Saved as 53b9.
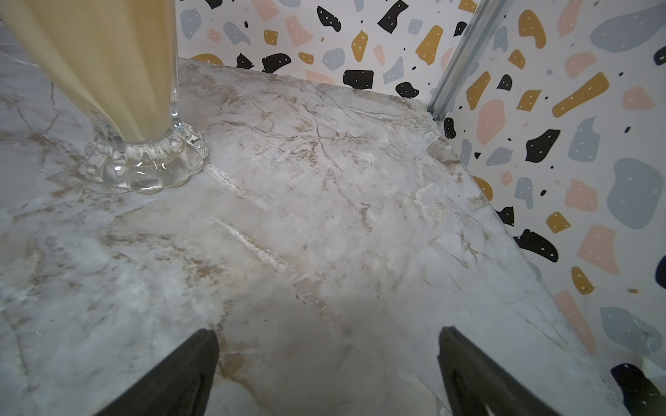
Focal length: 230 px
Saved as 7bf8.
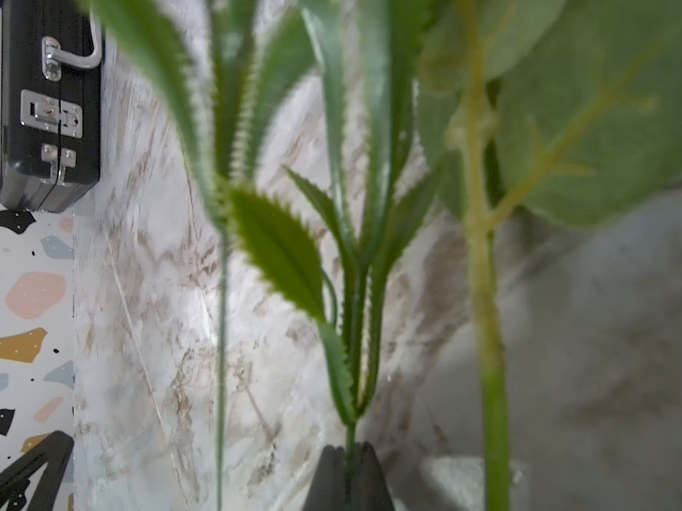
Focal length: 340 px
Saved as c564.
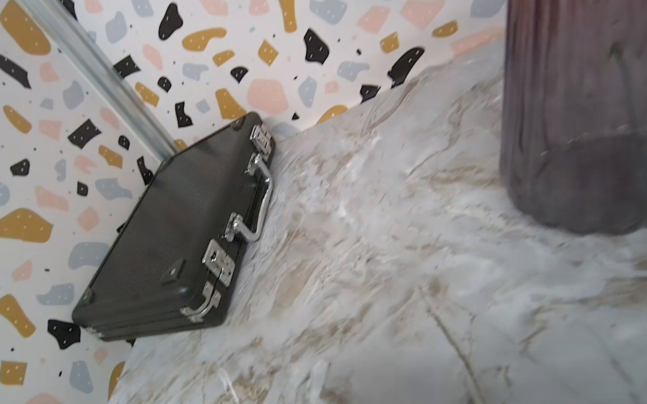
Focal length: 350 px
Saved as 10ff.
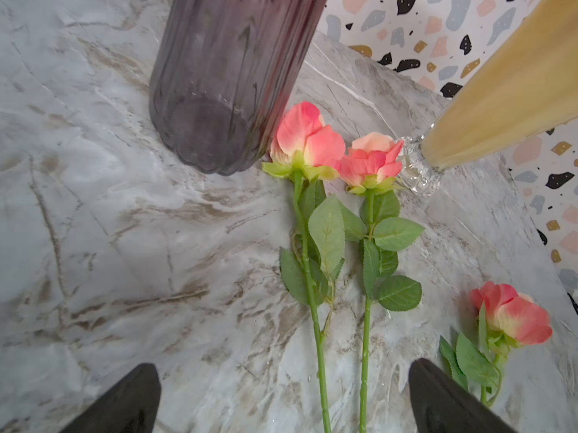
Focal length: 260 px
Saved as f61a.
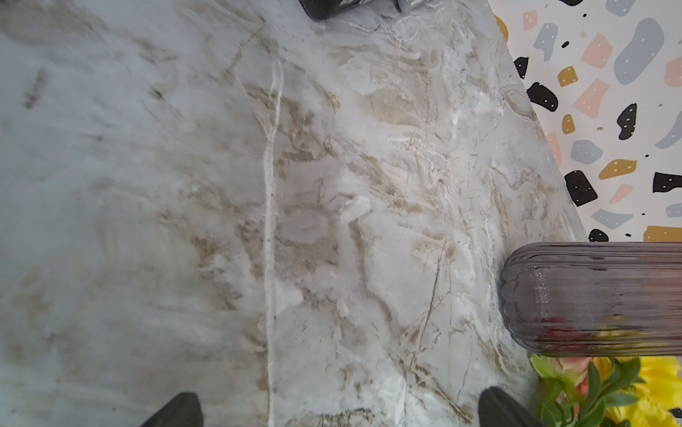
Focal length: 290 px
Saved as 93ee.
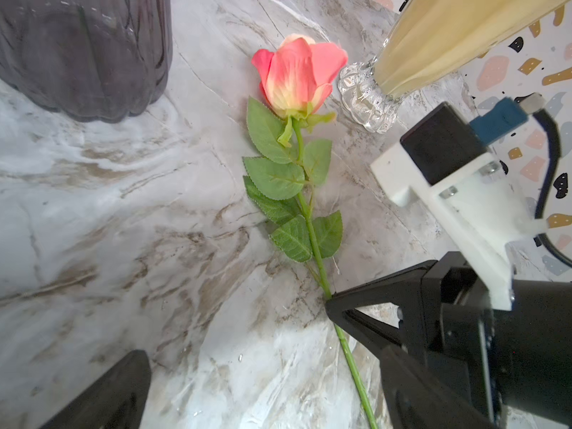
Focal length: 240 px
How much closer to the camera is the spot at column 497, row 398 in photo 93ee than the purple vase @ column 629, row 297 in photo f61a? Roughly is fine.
94mm
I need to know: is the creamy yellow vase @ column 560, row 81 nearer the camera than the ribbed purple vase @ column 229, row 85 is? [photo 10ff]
No
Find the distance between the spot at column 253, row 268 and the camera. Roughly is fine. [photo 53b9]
175mm
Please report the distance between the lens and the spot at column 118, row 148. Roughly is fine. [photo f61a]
130mm
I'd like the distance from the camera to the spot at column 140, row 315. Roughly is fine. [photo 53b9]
142mm
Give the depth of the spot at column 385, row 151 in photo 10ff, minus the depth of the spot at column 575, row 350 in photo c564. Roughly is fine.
78mm
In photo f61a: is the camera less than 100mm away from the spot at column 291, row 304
No
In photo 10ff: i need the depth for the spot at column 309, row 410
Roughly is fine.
188mm
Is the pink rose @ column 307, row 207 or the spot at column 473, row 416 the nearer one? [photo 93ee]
The spot at column 473, row 416
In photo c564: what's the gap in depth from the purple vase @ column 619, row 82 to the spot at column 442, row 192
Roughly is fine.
131mm
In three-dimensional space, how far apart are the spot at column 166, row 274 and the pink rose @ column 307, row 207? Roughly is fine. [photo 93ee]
123mm
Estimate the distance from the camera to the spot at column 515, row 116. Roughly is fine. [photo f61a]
376mm
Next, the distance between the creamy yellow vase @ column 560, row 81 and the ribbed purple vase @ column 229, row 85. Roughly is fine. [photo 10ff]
283mm
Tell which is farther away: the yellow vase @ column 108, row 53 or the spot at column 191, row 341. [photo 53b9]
The yellow vase @ column 108, row 53
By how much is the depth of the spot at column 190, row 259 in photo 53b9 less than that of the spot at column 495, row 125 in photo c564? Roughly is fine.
181mm
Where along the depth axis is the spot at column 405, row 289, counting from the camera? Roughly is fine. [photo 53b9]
191mm
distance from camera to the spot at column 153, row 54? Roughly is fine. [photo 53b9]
144mm
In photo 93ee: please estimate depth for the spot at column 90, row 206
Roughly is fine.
135mm
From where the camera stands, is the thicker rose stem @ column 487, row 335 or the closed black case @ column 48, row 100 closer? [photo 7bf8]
The thicker rose stem
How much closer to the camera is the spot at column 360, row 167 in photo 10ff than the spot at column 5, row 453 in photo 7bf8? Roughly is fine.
140mm
